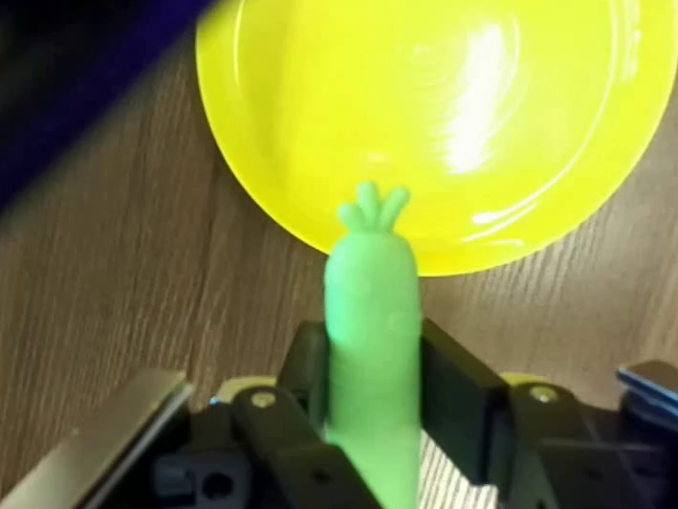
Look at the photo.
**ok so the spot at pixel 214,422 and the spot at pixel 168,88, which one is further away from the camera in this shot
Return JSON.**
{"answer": "spot at pixel 168,88"}

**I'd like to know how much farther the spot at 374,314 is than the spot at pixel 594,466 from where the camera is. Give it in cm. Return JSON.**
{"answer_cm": 4.5}

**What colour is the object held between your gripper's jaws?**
The object held between the jaws is light green.

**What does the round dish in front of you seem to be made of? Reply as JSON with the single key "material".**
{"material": "plastic"}

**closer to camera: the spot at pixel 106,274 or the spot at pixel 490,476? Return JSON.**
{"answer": "spot at pixel 490,476"}

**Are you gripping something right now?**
Yes, there is an object between your gripper's jaws.

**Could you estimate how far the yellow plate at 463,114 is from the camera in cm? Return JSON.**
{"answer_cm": 30.3}

